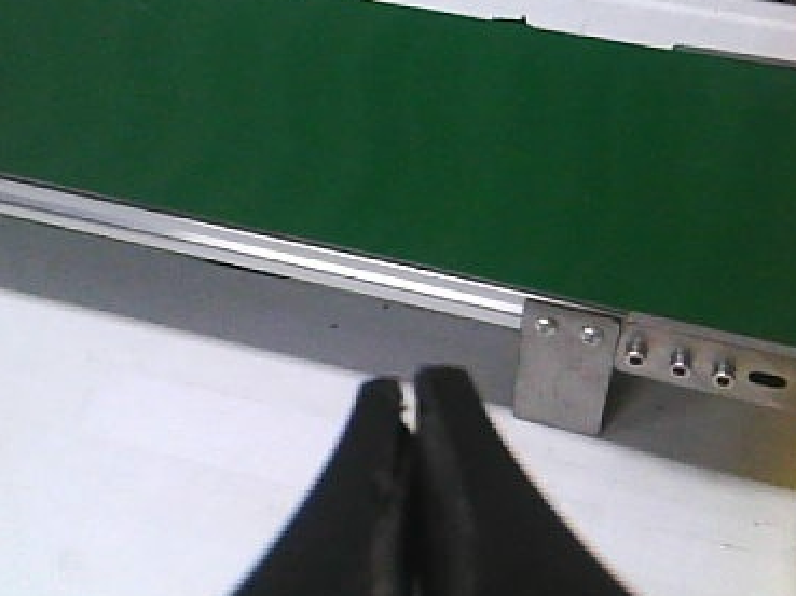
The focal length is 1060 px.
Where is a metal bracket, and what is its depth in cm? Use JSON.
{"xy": [566, 342], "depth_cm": 36.4}
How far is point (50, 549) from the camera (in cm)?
37.0
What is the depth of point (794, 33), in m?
0.58
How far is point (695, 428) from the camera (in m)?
0.40
